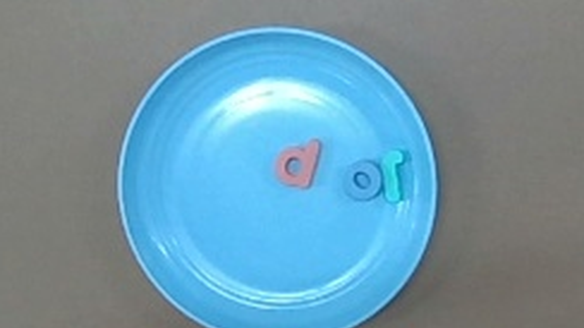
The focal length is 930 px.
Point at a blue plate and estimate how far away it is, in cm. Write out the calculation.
Location: (276, 235)
Opposite edges: (165, 73), (390, 298)
Span in pixels = √((390 - 165)² + (298 - 73)²) = 318 px
Actual span ≈ 19.7 cm
Distance from the camera = focal length · actual span / span in pixels = 930 · 19.7 / 318 = 57.6 cm
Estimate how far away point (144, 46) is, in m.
0.585
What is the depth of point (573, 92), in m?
0.583
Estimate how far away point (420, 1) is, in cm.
57.8
